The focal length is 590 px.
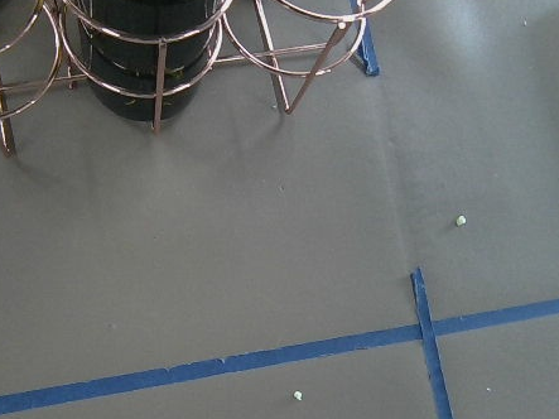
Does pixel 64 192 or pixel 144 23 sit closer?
pixel 144 23

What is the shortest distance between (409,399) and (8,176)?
280mm

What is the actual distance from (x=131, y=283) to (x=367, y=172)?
0.171 meters

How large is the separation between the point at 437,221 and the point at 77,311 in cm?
23.9

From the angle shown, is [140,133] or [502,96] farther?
[502,96]

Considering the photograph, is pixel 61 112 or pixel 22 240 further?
pixel 61 112

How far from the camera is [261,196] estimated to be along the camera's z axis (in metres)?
0.376

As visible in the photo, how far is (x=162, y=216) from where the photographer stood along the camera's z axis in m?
0.357

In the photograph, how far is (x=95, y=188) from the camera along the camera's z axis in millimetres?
350

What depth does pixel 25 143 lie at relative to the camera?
0.346m

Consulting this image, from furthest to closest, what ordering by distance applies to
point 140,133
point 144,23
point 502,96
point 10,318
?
point 502,96 → point 140,133 → point 10,318 → point 144,23

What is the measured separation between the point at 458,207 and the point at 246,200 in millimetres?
148

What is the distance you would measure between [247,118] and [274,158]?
32 millimetres

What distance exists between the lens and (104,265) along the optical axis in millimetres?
341

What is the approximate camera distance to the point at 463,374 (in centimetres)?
38.2

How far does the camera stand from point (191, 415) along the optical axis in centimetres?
33.3

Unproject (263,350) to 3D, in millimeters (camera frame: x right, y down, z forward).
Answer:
(-10, 85, 353)

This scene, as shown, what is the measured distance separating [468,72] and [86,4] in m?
0.281

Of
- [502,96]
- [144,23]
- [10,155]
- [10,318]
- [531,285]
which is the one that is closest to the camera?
[144,23]

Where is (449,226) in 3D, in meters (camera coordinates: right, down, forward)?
(0.115, 0.012, 0.405)

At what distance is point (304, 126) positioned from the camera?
395mm

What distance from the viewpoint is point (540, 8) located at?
1.539ft

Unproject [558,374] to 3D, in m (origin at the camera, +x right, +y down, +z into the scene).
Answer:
(0.186, 0.110, 0.398)
